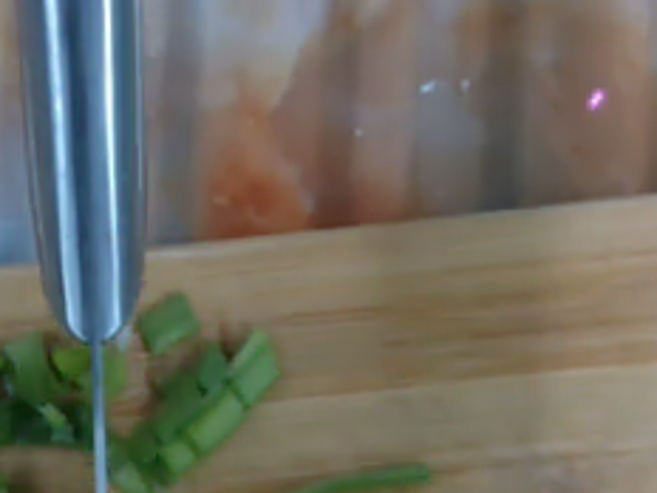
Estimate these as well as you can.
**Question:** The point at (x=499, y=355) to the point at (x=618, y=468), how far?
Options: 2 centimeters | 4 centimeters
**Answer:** 4 centimeters

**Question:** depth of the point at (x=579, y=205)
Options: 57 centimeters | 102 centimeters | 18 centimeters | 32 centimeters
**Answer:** 32 centimeters

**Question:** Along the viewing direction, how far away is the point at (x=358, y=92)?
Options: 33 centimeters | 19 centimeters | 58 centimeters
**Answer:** 33 centimeters

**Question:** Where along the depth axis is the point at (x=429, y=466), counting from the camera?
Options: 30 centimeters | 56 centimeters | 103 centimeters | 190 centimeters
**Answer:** 30 centimeters

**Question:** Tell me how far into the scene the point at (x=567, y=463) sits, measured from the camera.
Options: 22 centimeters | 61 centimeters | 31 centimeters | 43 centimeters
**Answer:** 31 centimeters

